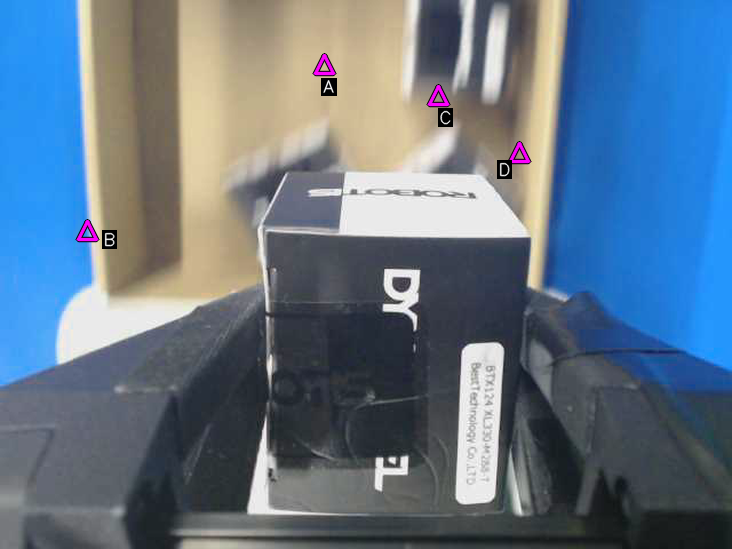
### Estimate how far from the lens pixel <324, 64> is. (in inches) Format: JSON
{"value_in": 16.0}

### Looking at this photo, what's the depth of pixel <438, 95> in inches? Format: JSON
{"value_in": 16.2}

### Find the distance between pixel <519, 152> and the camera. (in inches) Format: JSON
{"value_in": 16.0}

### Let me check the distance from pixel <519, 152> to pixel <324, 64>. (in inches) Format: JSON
{"value_in": 4.6}

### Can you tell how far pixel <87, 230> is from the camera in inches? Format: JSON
{"value_in": 16.9}

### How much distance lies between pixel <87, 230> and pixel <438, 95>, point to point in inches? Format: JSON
{"value_in": 8.4}

